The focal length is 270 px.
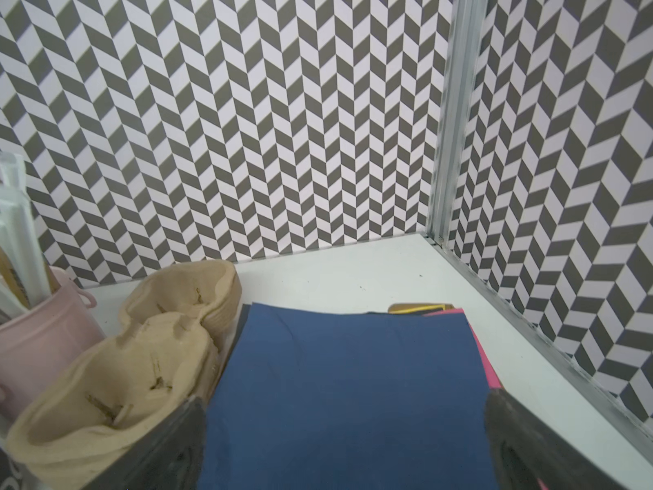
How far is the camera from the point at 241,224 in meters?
0.477

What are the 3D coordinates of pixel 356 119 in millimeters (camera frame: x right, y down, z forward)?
(51, -189, 449)

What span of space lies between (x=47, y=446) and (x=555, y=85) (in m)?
0.527

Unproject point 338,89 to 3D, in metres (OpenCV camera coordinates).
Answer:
(0.021, -0.221, 0.426)

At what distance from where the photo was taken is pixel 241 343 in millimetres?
231

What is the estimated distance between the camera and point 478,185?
0.446 m

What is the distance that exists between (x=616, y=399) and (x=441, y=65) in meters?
0.469

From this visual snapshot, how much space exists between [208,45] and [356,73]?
207 millimetres

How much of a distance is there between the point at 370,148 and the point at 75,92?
41.3 centimetres

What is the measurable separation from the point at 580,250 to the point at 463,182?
0.211 meters

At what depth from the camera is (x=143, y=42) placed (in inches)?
14.14

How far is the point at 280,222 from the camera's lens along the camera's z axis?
0.491 metres

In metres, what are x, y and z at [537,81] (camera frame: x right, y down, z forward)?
(0.254, -0.184, 0.332)

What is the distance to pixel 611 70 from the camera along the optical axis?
0.261m

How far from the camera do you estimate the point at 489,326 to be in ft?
1.026

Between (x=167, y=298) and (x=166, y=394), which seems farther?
(x=167, y=298)

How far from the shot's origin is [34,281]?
0.203 m

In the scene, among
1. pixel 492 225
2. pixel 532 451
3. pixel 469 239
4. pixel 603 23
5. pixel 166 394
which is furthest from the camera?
pixel 469 239

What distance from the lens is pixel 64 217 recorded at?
41.7cm

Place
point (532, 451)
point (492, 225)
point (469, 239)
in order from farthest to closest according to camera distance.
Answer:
point (469, 239)
point (492, 225)
point (532, 451)

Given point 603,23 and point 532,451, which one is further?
point 603,23

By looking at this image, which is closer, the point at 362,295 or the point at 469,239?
the point at 362,295

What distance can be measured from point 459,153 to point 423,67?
0.465 feet
